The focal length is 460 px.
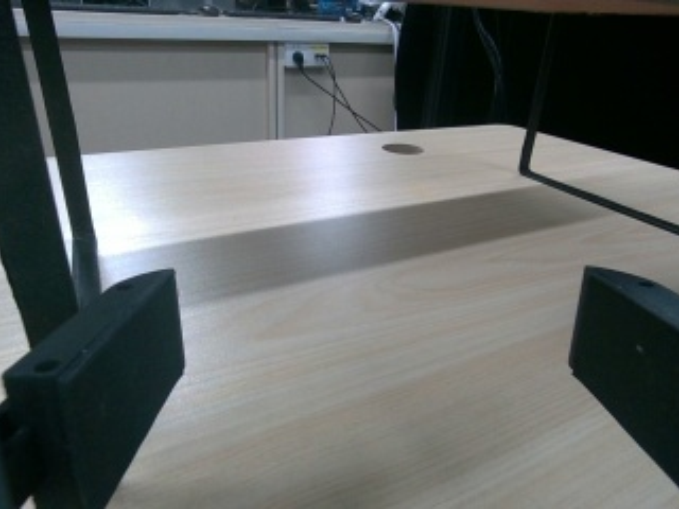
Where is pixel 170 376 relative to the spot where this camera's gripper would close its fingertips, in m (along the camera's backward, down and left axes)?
(0.021, 0.017, 0.043)

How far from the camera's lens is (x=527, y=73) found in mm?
1250

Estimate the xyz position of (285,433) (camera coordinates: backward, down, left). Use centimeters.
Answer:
(-16.3, 6.4, 1.9)

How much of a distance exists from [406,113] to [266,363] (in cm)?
154.0

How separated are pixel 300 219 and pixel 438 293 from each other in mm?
132

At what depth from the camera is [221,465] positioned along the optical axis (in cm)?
15.0

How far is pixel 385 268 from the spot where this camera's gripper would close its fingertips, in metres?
0.168

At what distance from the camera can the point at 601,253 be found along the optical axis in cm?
31.8

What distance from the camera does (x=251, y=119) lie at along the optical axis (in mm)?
1540

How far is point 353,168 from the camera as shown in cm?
47.9

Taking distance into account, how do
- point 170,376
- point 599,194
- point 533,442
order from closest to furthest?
point 170,376 < point 533,442 < point 599,194

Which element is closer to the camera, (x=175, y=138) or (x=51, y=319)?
(x=51, y=319)

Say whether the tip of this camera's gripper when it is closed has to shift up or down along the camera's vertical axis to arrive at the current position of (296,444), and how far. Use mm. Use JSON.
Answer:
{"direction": "down", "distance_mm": 58}

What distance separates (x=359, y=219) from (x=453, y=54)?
1189 mm

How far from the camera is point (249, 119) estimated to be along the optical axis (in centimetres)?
153.8

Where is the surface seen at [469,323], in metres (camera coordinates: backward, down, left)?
(-0.231, 0.035, -0.065)

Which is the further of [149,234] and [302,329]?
[149,234]

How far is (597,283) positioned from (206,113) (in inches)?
59.68

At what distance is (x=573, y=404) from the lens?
0.183 metres

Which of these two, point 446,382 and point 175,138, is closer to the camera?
point 446,382

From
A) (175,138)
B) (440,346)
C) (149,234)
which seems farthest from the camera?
(175,138)

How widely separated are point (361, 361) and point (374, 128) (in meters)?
1.673

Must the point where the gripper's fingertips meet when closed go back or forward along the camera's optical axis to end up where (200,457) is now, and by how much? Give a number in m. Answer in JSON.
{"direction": "forward", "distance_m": 0.039}

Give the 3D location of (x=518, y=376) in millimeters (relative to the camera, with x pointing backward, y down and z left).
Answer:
(-197, 52, -77)

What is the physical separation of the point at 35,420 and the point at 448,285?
23.1 centimetres

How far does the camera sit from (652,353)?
3.14 inches

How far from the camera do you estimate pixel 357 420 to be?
17.0cm
